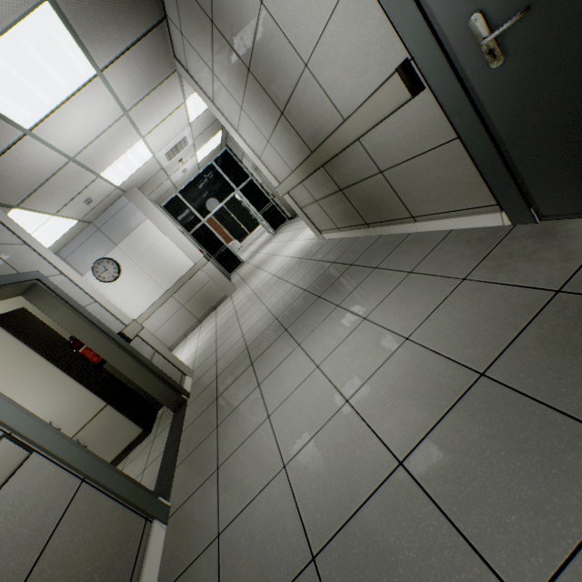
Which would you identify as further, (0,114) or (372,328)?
(0,114)

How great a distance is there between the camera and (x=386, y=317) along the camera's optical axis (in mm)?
2000

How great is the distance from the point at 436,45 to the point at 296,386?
2.11 m

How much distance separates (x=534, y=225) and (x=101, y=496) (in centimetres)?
304

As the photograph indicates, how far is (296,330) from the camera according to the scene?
9.46 ft

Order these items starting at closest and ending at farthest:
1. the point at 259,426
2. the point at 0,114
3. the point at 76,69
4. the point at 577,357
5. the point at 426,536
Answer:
the point at 426,536, the point at 577,357, the point at 259,426, the point at 0,114, the point at 76,69

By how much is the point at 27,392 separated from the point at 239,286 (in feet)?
15.3

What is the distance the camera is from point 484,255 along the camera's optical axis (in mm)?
1777

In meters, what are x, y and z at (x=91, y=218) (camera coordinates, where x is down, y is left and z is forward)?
(-1.55, 4.29, 6.25)

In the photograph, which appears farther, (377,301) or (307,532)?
(377,301)

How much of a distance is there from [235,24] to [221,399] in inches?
133

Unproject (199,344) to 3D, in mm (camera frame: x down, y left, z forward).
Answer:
(1023, 1758, 5598)

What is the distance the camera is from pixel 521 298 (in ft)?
4.47

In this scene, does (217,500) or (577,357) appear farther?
(217,500)

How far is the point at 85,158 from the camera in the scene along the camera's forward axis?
14.1ft

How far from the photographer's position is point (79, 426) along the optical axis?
338 cm

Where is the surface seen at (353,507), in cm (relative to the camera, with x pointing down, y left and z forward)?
(88, -25, 118)

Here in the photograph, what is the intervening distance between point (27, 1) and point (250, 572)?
390 cm

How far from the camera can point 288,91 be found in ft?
8.49

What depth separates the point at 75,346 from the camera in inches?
128

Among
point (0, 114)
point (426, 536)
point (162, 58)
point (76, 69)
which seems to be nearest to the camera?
point (426, 536)

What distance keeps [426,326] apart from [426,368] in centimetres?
30

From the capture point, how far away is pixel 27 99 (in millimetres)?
2797
